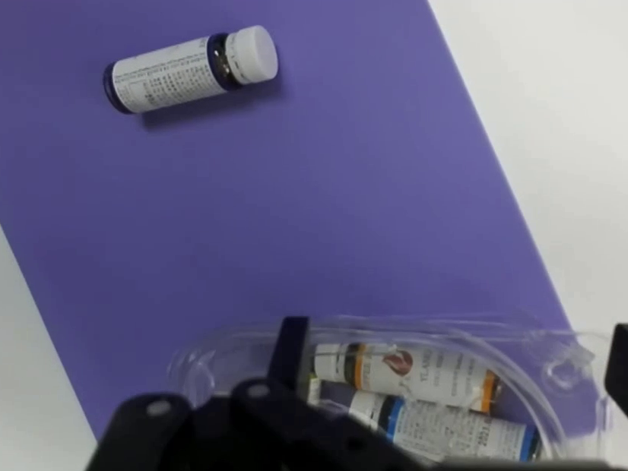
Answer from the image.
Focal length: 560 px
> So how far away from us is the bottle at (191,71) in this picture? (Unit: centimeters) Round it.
about 24 cm
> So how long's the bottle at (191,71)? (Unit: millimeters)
about 81 mm
